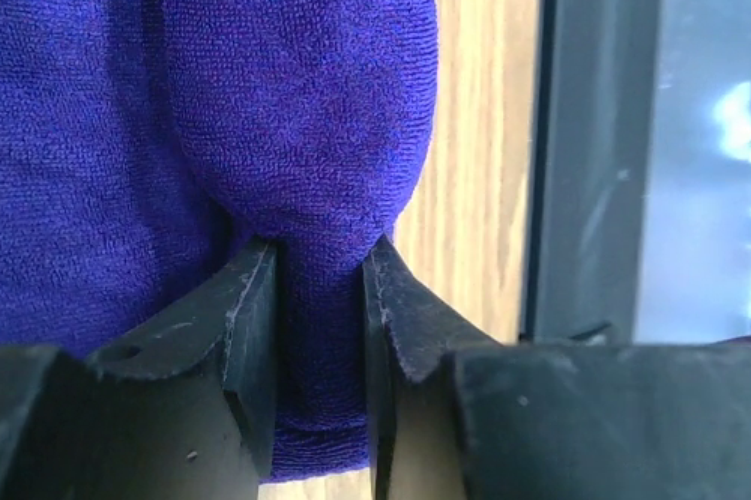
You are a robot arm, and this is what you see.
Input: Are you pointing at the purple towel seen at <41, 105> closely enough that the miss is under 5 centimeters?
Output: no
